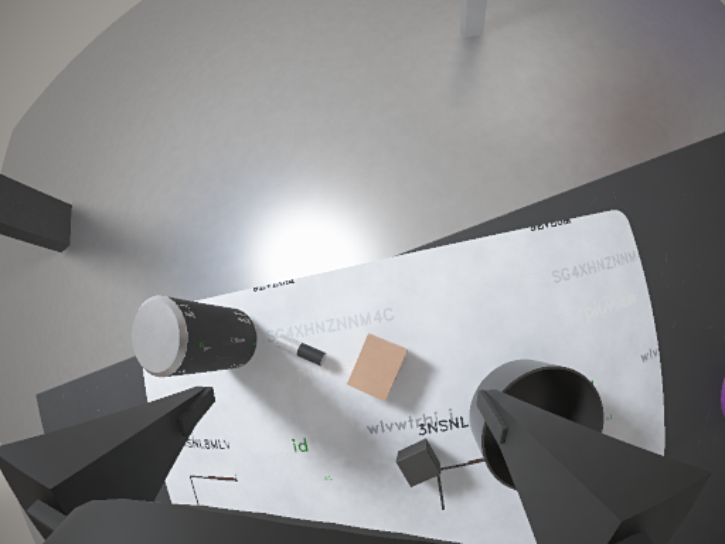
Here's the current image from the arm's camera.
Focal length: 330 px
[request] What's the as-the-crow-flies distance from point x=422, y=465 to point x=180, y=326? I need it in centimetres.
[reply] ~23.1 cm
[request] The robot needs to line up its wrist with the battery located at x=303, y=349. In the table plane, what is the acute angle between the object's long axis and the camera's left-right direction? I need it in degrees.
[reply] ~21 degrees
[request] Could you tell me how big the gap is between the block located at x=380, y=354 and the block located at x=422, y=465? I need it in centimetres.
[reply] ~5.3 cm
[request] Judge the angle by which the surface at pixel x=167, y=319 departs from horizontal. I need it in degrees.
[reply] ~1 degree
